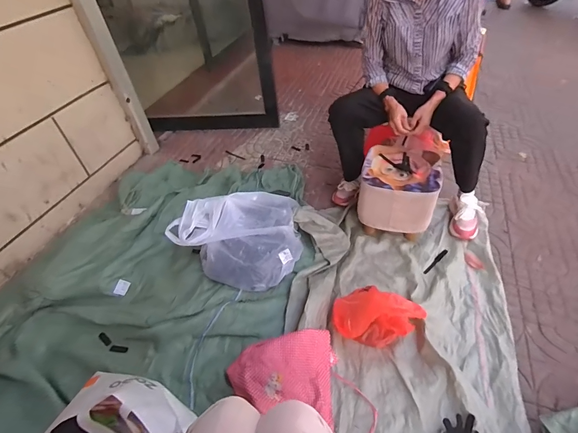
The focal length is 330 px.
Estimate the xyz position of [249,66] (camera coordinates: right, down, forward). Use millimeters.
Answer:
(-232, -891, 1981)

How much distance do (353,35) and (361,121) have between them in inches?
59.66

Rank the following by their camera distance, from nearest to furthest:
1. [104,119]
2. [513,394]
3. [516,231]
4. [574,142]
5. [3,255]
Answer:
[513,394] < [3,255] < [516,231] < [104,119] < [574,142]

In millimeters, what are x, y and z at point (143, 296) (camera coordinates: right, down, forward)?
(-482, 264, 1106)

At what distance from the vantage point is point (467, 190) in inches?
44.11

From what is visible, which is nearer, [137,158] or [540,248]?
[540,248]

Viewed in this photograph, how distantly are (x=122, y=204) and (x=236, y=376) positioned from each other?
0.82m

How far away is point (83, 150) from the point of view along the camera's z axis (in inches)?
52.22

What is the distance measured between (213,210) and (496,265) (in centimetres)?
95.0

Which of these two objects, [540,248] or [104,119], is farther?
[104,119]

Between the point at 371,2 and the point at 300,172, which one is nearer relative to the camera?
the point at 371,2

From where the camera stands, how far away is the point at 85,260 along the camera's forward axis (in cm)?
109.5

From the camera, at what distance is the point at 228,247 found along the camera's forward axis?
3.551 feet

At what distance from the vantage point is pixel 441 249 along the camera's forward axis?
114.4 cm

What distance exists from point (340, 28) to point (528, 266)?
2.02 meters

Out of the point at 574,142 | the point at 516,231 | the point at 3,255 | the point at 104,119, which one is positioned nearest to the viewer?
the point at 3,255

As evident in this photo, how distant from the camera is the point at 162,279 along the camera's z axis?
3.761 ft

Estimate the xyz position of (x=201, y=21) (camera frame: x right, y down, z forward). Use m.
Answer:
(-0.558, -1.239, 2.117)

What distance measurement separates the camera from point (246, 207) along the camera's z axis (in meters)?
1.13

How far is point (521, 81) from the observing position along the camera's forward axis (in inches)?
77.94

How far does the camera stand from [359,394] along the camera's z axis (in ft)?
2.78

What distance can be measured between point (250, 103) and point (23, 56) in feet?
3.46

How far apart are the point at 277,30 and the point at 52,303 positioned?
91.96 inches
